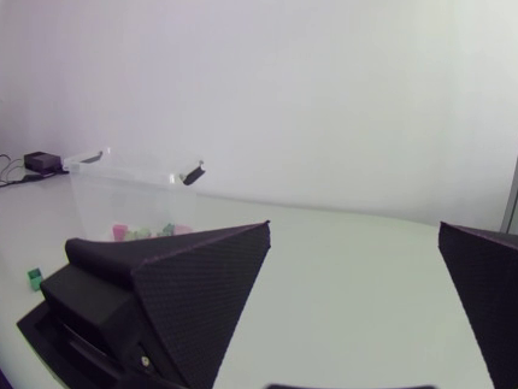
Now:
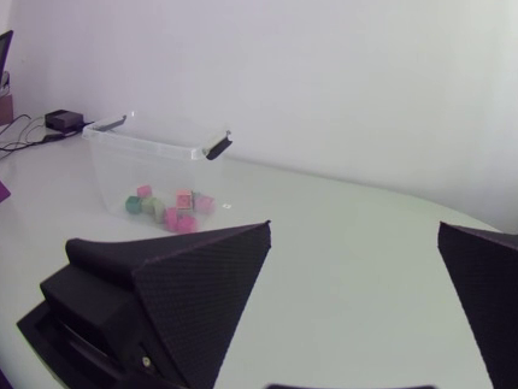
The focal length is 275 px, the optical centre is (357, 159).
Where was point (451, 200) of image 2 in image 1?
[424, 216]
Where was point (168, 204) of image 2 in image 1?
[146, 232]
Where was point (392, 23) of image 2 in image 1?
[348, 52]
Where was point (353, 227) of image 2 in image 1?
[328, 247]
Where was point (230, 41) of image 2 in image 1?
[198, 80]
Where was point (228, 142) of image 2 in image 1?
[201, 171]
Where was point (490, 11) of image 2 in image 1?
[441, 29]
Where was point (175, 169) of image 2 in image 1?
[151, 196]
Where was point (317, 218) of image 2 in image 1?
[292, 243]
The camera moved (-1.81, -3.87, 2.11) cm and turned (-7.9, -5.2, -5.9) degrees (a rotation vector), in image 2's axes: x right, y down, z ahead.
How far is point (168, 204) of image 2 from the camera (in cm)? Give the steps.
Same point in image 1: (146, 232)
Lens distortion: too large to triangulate
Depth ≈ 38.9 cm
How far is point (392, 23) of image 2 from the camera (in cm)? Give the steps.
Same point in image 1: (348, 52)
Lens distortion: too large to triangulate
Depth ≈ 69.0 cm
